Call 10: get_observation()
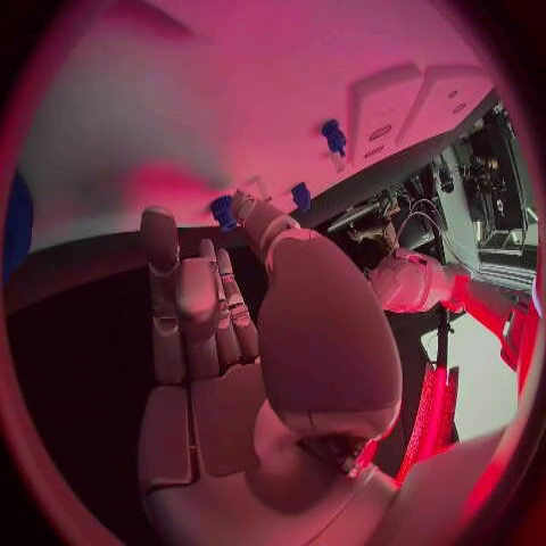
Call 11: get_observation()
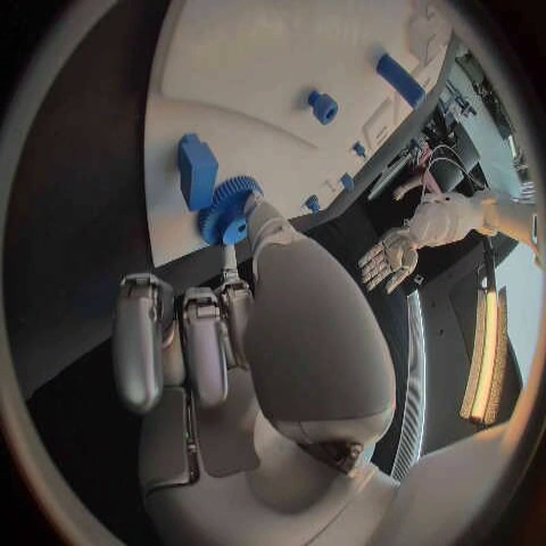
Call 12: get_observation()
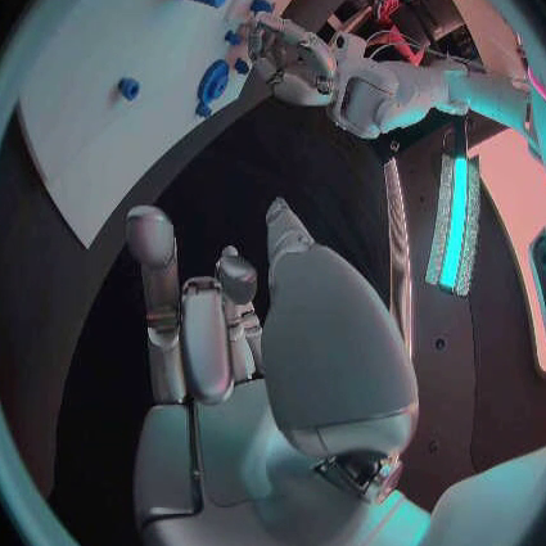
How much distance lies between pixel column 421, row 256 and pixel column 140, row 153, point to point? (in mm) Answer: 2111 mm
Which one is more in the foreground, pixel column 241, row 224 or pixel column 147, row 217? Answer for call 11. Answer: pixel column 147, row 217
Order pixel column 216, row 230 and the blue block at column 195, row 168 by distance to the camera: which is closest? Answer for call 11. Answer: the blue block at column 195, row 168
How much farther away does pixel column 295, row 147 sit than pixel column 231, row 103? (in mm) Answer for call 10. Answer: 52 mm
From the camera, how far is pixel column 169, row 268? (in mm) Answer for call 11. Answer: 148 mm
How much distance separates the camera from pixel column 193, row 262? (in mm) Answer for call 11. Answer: 177 mm
